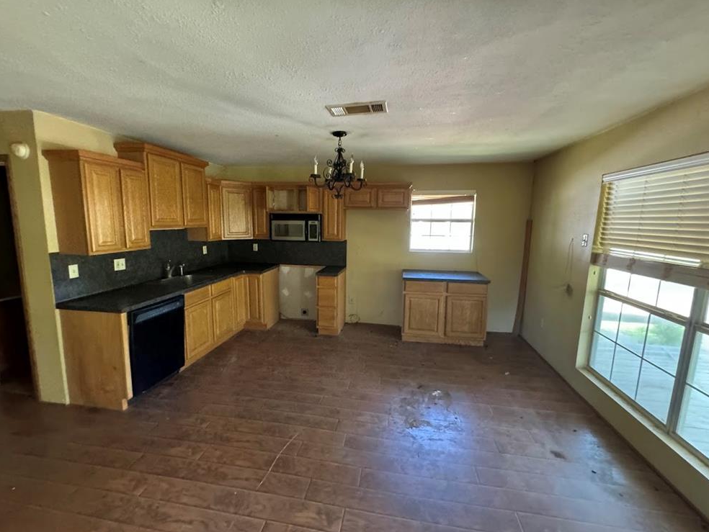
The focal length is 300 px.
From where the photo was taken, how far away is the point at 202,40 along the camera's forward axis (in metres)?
1.37

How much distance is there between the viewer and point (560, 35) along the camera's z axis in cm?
132

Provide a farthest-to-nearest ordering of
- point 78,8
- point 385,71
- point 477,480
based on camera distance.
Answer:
point 477,480
point 385,71
point 78,8

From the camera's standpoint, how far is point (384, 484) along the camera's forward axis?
1.93m

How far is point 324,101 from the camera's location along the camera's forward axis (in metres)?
2.08

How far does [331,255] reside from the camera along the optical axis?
195 inches

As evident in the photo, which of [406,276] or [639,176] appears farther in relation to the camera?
[406,276]

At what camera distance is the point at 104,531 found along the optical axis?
162 cm

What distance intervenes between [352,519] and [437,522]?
0.47 meters

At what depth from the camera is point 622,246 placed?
98.5 inches

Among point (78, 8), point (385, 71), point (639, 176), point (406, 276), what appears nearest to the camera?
point (78, 8)

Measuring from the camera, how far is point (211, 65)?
1595 mm

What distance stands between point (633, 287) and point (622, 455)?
1266mm

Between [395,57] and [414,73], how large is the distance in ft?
0.67

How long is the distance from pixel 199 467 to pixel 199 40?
2.51m

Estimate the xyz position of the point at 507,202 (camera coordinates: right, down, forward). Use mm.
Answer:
(2222, -923, 4343)

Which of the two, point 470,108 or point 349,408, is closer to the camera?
point 470,108

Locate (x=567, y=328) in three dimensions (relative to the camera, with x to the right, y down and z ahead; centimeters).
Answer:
(228, 67, 322)

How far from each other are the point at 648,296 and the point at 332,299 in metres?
3.30

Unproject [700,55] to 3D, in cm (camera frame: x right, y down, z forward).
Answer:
(171, -104, 147)

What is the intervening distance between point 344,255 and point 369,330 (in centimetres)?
126

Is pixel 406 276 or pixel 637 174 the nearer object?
pixel 637 174

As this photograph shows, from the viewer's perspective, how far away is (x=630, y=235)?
7.90 feet
